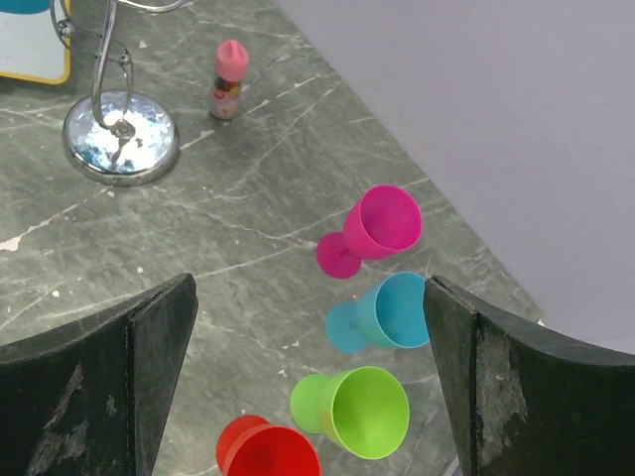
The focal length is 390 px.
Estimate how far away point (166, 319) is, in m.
0.118
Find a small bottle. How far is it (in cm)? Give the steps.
Position in the image: (232, 57)
Endpoints: (215, 77), (242, 82)
Span in pixels = √((242 - 215)² + (82 - 77)²) = 27 px
Actual span ≈ 3.6 cm
Depth = focal length · actual span / span in pixels = 390 · 3.6 / 27 = 52.0 cm
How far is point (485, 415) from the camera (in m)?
0.095
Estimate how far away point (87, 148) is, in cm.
50.5
